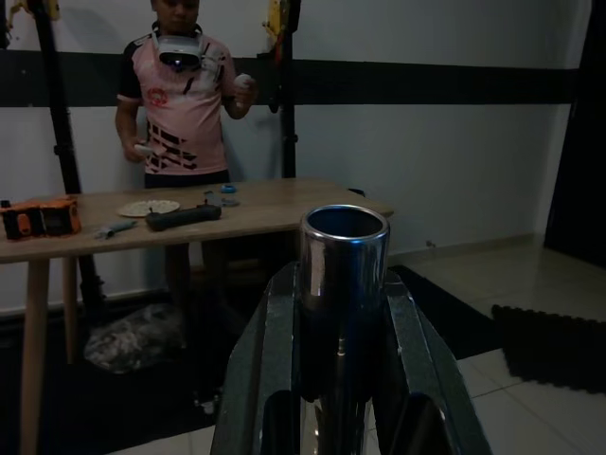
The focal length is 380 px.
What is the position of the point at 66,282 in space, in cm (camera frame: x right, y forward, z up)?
(-73.6, 117.7, -17.1)

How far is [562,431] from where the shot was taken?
1024mm

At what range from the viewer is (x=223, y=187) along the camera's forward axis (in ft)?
4.00

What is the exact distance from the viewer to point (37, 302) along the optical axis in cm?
85.1

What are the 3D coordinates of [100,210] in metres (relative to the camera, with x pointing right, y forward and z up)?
(-0.541, 1.014, 0.045)

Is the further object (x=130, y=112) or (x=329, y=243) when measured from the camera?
(x=130, y=112)

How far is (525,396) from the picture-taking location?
45.11 inches

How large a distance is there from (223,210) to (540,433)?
1.06m

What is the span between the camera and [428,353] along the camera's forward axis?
73 millimetres

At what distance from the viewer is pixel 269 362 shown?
2.88 inches

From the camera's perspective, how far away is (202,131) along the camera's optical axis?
1264 mm

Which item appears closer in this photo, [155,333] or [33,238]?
[33,238]

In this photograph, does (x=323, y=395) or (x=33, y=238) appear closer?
(x=323, y=395)

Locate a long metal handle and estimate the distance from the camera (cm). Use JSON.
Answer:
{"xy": [343, 284], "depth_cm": 7.4}

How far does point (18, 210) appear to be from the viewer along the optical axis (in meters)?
0.80

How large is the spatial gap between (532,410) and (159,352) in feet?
3.94

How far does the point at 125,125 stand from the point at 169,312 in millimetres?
681

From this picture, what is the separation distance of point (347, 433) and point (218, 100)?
1337mm
